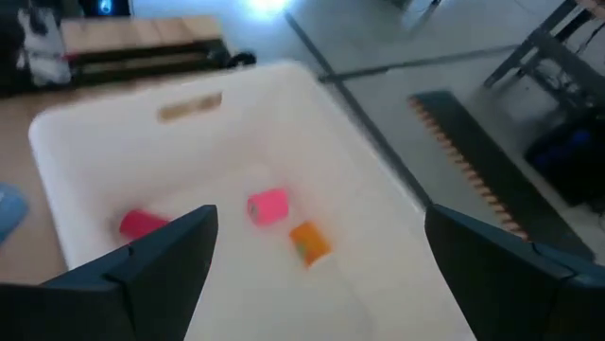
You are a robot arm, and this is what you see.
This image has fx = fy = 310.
Q1. Estimate the camera's range to the pink roll at (267, 206).
A1. The pink roll at (267, 206) sits about 476 mm away.

Q2. Is the pink roll at (267, 206)'s width under 120 mm? Return a boolean.
A2. true

Q3. How much distance lies between the bin at (85, 123) and the red cylinder at (142, 224), point to point?
A3. That's roughly 172 mm.

Q4. Looking at this photo, is the bin at (85, 123) or the red cylinder at (142, 224) farther from where the picture was taken?
A4. It's the red cylinder.

